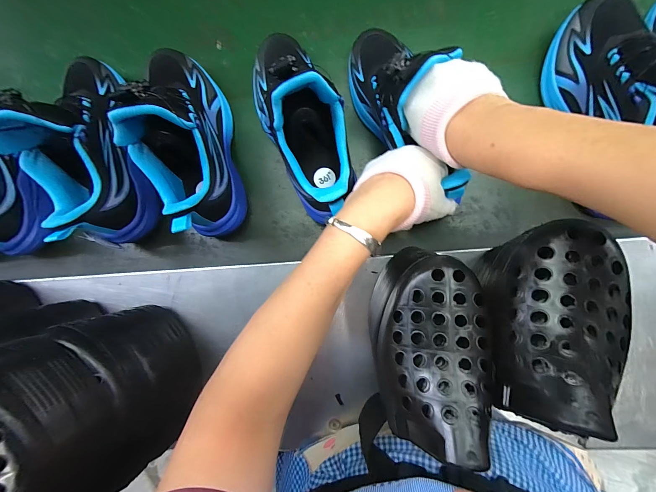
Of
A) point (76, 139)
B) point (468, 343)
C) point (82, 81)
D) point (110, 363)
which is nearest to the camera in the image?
point (468, 343)

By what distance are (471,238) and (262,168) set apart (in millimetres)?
299

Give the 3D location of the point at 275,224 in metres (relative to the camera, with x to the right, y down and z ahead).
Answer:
(-0.074, -0.030, 0.404)

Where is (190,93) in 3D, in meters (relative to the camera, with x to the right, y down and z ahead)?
(-0.172, -0.191, 0.361)

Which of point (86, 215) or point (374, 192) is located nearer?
point (374, 192)

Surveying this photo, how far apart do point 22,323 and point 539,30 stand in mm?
739

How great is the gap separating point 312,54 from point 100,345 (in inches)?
17.15

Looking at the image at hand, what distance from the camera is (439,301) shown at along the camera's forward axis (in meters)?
0.221

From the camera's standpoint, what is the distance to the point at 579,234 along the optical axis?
20.2cm

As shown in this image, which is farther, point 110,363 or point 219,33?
point 219,33

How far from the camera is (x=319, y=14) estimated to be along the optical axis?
41.3 centimetres

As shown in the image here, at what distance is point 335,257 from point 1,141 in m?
0.368

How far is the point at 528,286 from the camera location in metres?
0.206

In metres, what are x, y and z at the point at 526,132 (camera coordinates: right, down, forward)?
(0.134, -0.076, 0.194)

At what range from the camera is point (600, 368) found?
0.587 ft

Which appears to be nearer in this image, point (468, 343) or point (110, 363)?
point (468, 343)

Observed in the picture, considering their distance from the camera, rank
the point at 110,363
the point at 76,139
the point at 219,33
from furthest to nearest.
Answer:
1. the point at 219,33
2. the point at 76,139
3. the point at 110,363

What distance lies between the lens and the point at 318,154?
362 millimetres

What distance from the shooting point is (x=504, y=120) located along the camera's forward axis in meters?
0.208

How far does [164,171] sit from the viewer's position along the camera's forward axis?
34.7 cm

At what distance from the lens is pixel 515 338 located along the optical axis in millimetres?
202

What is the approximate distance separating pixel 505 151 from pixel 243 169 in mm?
323

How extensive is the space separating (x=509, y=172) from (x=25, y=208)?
57.6cm
